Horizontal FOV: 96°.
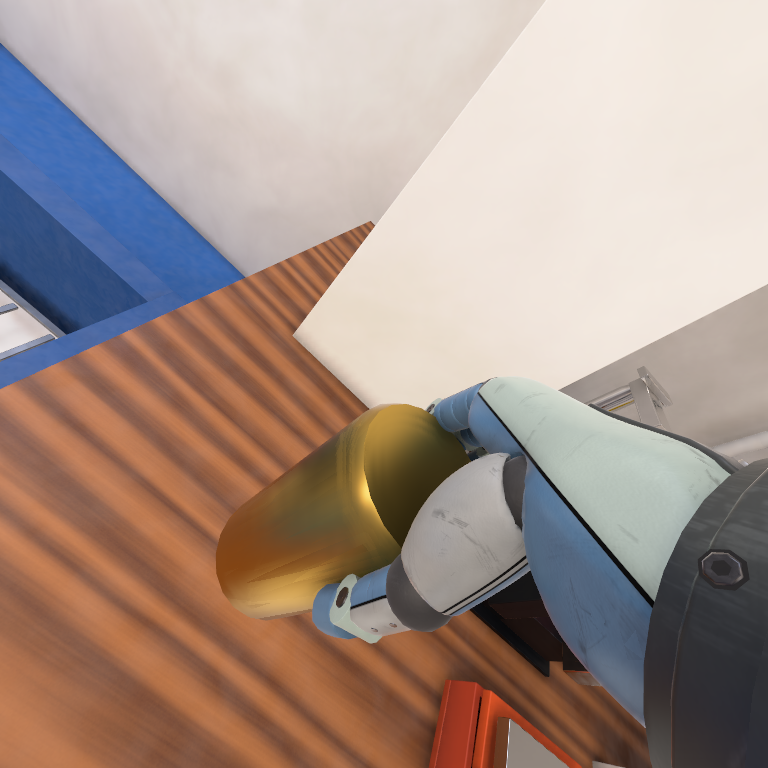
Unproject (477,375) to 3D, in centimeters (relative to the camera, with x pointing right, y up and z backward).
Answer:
(15.1, 1.4, -55.0)

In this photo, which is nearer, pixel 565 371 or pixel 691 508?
pixel 691 508

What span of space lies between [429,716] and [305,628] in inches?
8.71

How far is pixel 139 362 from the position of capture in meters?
0.459

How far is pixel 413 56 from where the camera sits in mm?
1093

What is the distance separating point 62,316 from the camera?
1.079 metres

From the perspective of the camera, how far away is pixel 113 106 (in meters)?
1.577

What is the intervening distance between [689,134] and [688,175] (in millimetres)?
36

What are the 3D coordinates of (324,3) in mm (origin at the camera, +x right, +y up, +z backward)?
(-192, 1229, -1103)

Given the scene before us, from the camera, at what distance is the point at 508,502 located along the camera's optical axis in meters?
0.071

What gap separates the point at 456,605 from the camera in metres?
0.077

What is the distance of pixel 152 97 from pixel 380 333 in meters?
1.783

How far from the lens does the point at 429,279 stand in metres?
0.493

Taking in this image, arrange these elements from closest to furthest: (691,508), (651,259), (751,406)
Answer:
(691,508)
(651,259)
(751,406)

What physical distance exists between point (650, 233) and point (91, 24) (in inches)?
88.69

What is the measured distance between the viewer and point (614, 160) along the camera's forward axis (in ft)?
1.157

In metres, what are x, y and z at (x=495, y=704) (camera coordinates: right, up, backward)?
(0.147, -0.423, -0.451)

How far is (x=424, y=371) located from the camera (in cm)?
58.4

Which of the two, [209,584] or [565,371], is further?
[565,371]

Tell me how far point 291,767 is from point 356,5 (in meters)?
1.748

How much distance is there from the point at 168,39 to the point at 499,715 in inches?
87.50

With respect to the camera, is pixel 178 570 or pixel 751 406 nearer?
pixel 178 570

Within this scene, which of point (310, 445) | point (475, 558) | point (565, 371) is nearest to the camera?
point (475, 558)
